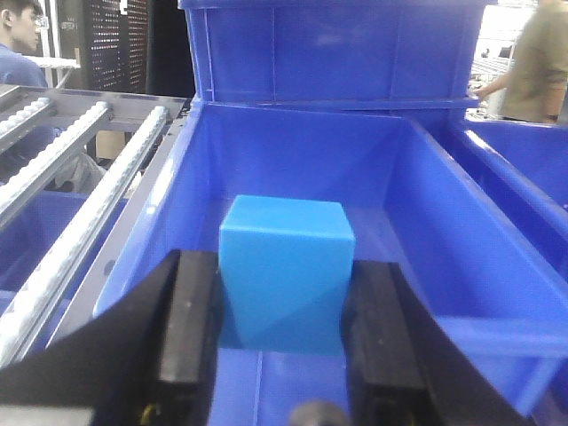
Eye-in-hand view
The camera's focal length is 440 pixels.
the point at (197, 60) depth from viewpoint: 68.8 cm
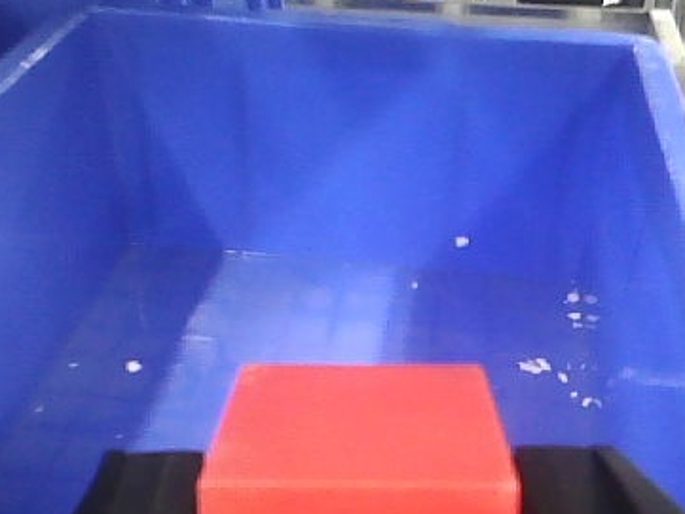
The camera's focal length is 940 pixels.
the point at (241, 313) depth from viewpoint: 59.1 cm
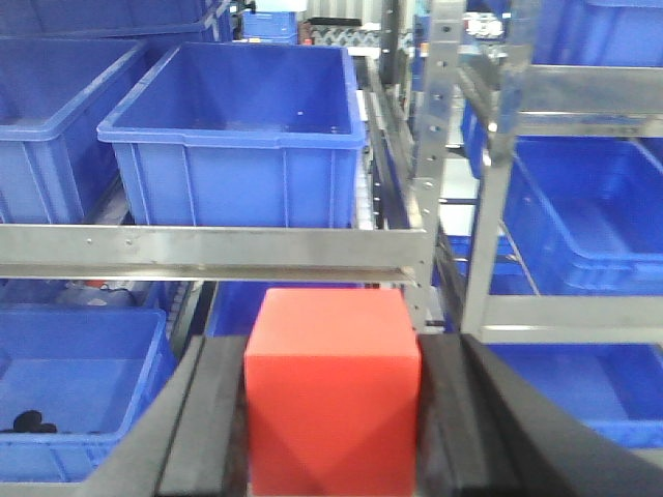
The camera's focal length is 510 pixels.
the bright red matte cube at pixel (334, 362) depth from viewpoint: 9.0 cm
